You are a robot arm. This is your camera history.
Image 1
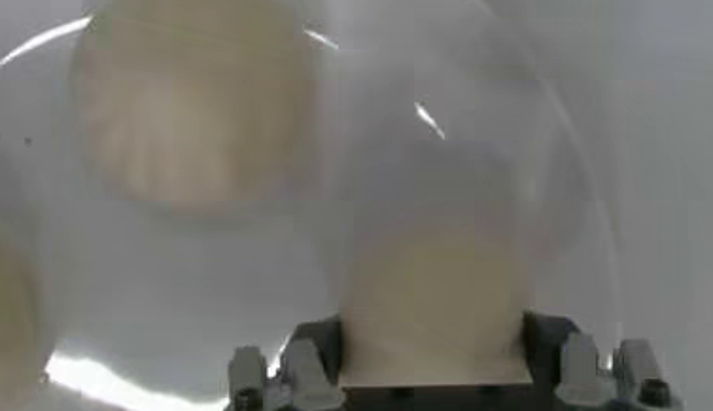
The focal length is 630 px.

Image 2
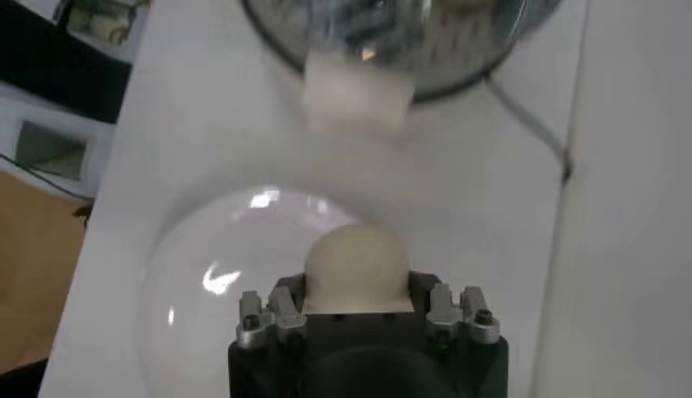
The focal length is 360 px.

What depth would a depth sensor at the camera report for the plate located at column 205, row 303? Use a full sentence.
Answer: From the viewpoint of this photo, the plate located at column 205, row 303 is 16.8 inches away.
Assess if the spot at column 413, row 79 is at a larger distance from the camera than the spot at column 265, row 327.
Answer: Yes.
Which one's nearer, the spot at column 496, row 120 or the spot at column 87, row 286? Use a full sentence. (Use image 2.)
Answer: Of the spot at column 496, row 120 and the spot at column 87, row 286, the one in front from the camera's view is the spot at column 87, row 286.
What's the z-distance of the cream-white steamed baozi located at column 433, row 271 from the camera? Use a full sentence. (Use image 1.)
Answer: Along the camera's viewing axis, the cream-white steamed baozi located at column 433, row 271 is 9.0 inches out.
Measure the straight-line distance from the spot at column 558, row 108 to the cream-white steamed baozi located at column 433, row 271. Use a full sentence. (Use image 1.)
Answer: The segment joining the spot at column 558, row 108 and the cream-white steamed baozi located at column 433, row 271 has a length of 3.1 inches.
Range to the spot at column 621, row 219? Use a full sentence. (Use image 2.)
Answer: The camera's distance to the spot at column 621, row 219 comes out to 19.3 inches.
